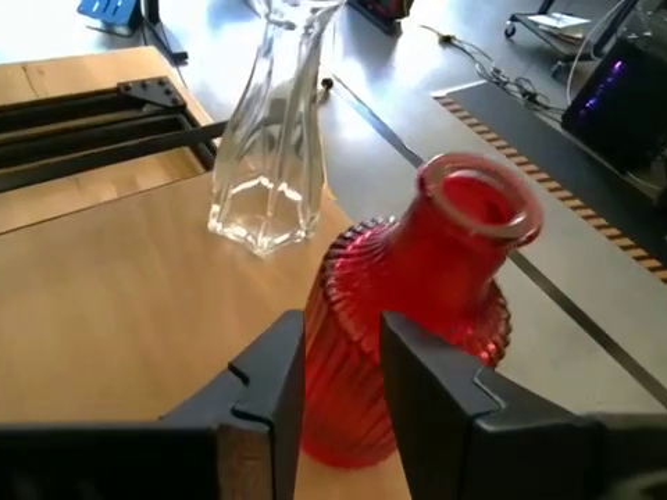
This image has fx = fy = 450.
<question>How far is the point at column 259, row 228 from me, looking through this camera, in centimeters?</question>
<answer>Maybe 23.4 centimeters.</answer>
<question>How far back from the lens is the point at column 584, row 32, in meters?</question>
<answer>Maybe 2.924 meters.</answer>
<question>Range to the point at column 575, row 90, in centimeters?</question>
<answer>274.6 centimeters.</answer>
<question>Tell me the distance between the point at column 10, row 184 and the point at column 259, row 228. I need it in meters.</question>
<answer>I'd say 0.317 meters.</answer>
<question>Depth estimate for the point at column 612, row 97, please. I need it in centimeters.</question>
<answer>Maybe 233.3 centimeters.</answer>
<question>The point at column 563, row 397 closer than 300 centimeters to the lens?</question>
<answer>yes</answer>
